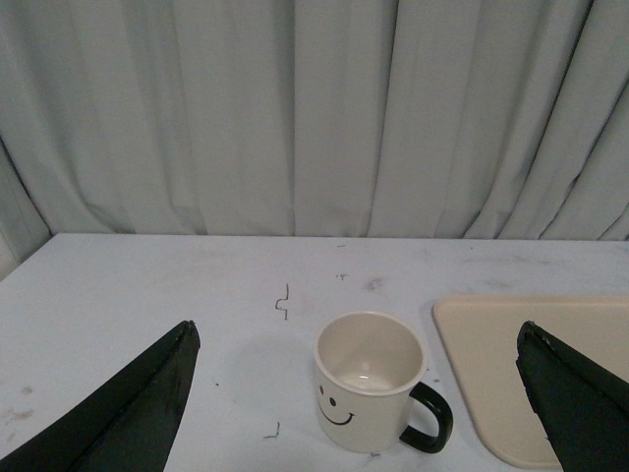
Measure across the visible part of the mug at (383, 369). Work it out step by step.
Actual size ≈ 11.4 cm
Endpoints: (383, 314), (383, 449)
Size in pixels = 449 - 314 = 135 px
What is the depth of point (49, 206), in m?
0.602
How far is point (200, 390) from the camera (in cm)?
38.5
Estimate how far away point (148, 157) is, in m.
0.540
